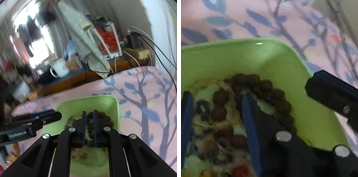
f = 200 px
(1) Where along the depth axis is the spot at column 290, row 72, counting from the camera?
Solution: 22.6 cm
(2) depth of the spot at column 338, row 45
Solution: 37.2 cm
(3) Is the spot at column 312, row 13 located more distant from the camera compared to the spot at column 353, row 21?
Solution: No
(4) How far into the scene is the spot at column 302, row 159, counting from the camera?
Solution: 7.3 cm
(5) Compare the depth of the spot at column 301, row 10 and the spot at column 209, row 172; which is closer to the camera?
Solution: The spot at column 209, row 172
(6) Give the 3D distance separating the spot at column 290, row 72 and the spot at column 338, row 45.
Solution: 19.7 cm
